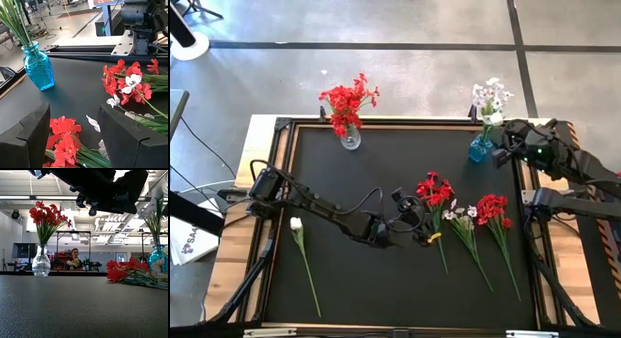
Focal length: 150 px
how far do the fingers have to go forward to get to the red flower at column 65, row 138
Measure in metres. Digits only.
0.09
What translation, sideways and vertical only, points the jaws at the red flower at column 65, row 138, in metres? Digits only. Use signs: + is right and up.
-0.01, -0.10
